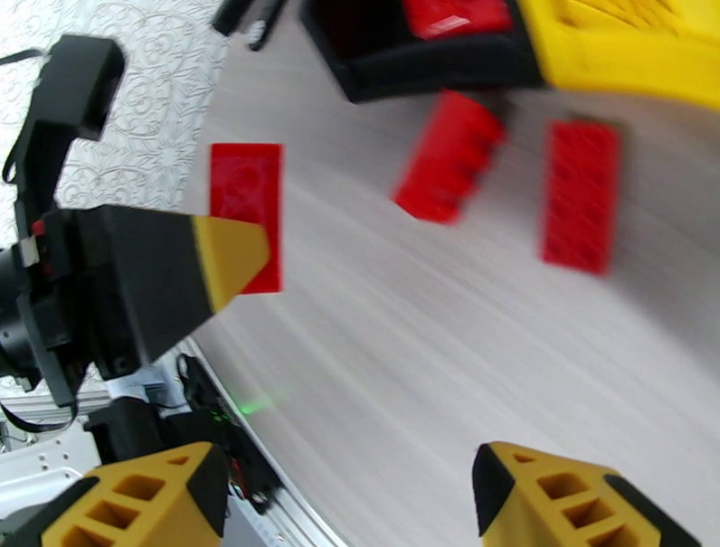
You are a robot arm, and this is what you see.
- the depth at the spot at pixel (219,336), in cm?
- 37.6 cm
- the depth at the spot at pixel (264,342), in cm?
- 31.8 cm
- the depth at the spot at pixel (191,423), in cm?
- 33.3 cm
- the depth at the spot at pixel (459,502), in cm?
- 19.1 cm
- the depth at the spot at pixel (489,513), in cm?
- 7.6 cm
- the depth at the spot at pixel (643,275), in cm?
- 13.1 cm
